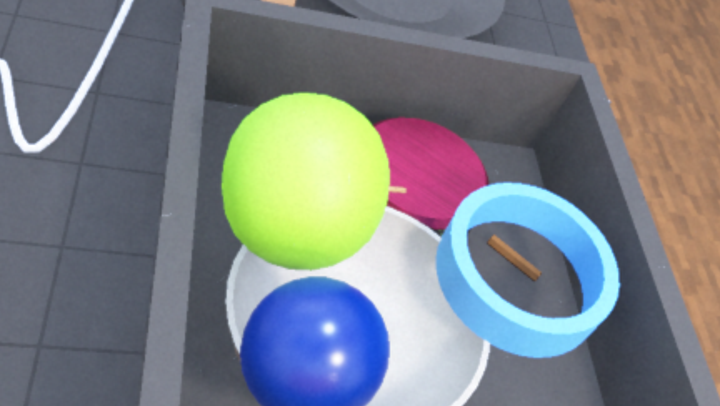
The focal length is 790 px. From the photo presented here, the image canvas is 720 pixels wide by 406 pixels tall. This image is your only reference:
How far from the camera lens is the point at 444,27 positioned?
59.7cm

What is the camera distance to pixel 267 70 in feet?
1.570

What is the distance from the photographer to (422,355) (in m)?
0.412

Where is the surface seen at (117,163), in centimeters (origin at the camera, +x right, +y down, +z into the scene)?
(-13.5, -2.2, 45.0)

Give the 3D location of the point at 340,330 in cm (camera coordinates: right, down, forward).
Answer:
(-0.7, 4.8, 30.1)

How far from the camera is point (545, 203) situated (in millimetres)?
424

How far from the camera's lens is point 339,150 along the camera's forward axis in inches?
13.03

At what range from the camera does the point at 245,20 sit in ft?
1.470

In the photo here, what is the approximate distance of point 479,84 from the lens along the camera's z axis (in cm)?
49.8

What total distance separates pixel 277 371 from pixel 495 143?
29.3 centimetres

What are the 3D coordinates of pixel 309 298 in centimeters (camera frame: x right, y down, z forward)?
(-1.9, 3.7, 30.7)

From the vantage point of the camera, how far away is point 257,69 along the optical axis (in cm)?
47.7

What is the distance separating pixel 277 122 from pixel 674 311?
8.66 inches

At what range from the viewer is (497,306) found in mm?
370
